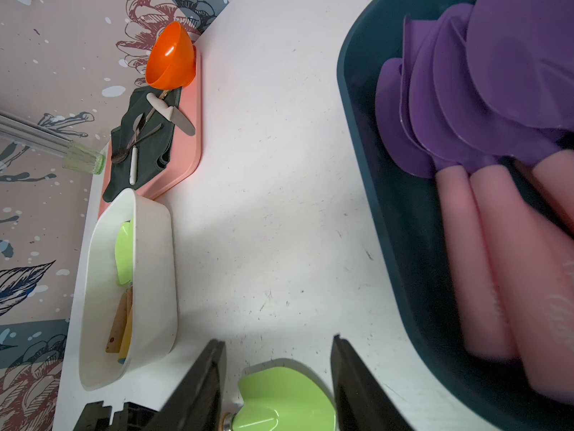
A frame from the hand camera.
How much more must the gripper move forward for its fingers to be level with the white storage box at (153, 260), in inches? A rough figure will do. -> 8 inches or so.
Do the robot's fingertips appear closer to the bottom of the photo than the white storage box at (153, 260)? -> Yes.
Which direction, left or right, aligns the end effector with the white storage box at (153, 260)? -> The answer is left.
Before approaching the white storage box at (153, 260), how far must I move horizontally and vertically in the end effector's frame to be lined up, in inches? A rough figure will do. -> The gripper should go 7 inches to the left and 4 inches down.
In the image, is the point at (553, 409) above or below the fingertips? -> In the image, the point at (553, 409) is below the fingertips.
